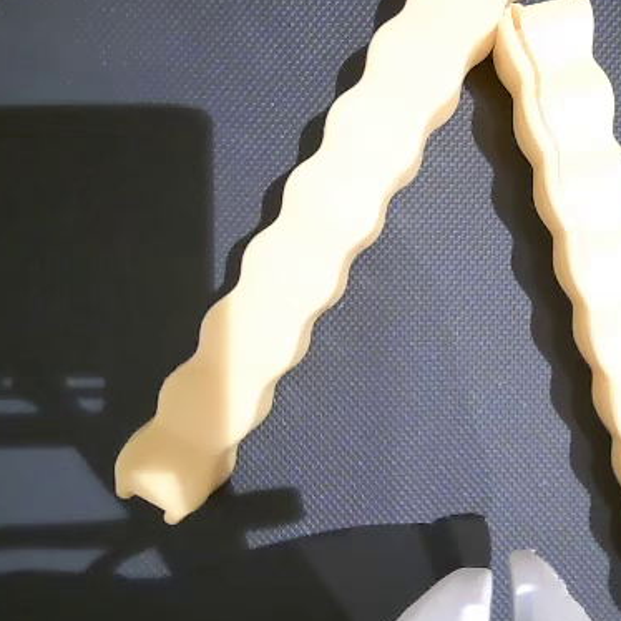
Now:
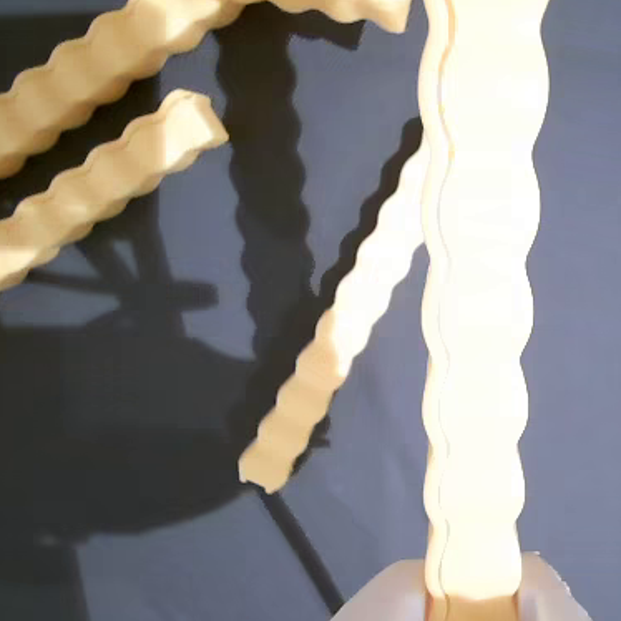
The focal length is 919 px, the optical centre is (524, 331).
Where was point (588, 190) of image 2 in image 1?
out of view
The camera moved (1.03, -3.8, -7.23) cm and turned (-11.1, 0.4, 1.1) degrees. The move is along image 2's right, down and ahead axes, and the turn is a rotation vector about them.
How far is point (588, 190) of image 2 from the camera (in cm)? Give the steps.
In image 1: out of view, so can't triangulate
Depth ≈ 18.9 cm
